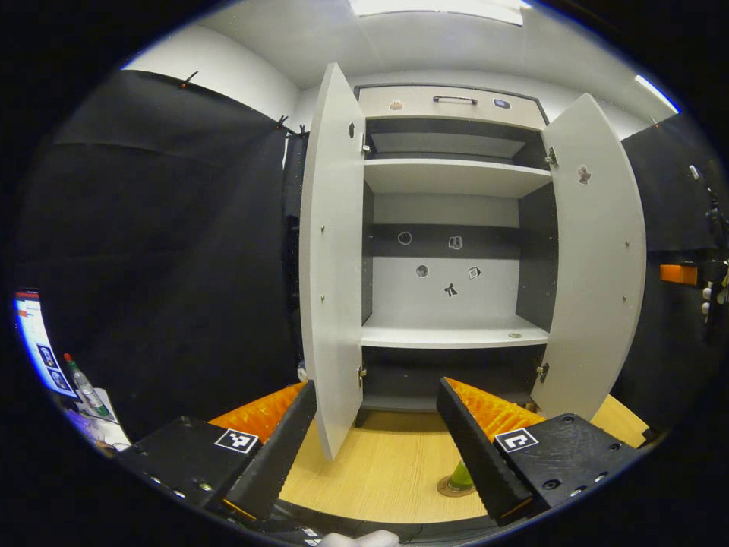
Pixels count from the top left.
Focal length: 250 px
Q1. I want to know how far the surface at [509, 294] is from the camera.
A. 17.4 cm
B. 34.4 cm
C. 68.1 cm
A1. C. 68.1 cm

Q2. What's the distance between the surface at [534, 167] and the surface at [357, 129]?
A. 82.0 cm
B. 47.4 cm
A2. B. 47.4 cm

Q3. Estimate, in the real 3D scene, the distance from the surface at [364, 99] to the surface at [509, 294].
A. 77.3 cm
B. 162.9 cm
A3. A. 77.3 cm

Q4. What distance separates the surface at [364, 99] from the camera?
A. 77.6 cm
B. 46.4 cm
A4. B. 46.4 cm

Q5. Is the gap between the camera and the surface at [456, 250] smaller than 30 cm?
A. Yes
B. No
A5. B. No

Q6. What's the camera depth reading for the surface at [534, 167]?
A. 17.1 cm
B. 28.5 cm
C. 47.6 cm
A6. C. 47.6 cm

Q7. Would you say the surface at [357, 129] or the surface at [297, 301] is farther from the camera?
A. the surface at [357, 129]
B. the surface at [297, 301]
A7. B. the surface at [297, 301]

